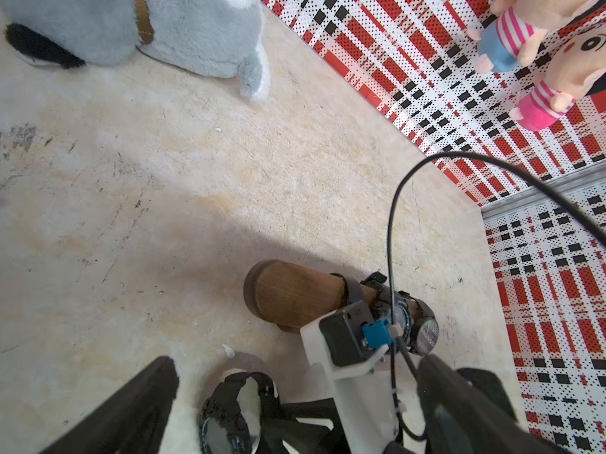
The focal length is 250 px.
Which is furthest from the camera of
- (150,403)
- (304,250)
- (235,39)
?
(304,250)

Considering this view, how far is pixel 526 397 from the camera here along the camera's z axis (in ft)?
2.122

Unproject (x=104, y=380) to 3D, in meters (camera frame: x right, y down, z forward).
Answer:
(-0.151, 0.109, 0.190)

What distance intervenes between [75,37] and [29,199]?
0.135 metres

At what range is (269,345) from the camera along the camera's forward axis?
0.276 meters

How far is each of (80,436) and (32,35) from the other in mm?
295

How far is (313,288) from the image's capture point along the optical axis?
8.86 inches

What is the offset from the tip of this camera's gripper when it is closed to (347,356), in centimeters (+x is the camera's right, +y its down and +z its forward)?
(3.2, 2.9, 7.3)

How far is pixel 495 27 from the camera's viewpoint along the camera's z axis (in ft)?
1.461

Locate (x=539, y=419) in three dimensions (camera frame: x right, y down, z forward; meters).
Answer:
(0.550, 0.420, 0.616)

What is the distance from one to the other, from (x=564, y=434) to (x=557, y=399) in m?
0.063

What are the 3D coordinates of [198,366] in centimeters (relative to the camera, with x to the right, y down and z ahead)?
(-9.5, 11.9, 23.0)

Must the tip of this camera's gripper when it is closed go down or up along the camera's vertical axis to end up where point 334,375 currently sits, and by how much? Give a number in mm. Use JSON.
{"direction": "down", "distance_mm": 42}

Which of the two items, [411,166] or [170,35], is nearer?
[170,35]

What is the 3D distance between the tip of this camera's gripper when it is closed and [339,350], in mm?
84

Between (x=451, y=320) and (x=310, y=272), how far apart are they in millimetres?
425

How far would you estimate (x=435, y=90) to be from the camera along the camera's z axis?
2.040 feet

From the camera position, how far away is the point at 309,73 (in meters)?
0.494

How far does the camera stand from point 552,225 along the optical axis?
746mm

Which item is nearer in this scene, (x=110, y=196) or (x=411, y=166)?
(x=110, y=196)

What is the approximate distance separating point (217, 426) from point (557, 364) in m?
0.815

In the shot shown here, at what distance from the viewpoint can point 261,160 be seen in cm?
35.2

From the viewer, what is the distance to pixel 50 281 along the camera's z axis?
188 millimetres

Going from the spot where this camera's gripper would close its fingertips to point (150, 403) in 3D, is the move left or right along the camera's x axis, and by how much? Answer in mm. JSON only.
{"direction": "left", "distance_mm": 46}

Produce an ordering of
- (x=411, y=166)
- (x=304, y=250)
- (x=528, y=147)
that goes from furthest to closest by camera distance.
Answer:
(x=528, y=147) > (x=411, y=166) > (x=304, y=250)

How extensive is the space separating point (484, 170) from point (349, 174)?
54.9 cm
